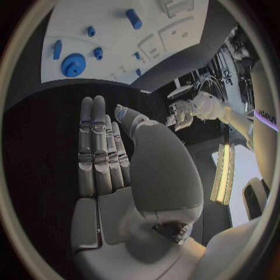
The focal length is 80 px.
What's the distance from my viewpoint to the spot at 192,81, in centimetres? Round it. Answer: 116 centimetres.
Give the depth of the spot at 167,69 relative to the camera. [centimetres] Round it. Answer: 37 centimetres.
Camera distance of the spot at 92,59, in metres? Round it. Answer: 0.14 metres.
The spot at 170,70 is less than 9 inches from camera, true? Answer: No.
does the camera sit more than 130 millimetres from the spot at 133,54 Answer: Yes.
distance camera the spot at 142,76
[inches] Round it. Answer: 15 inches.
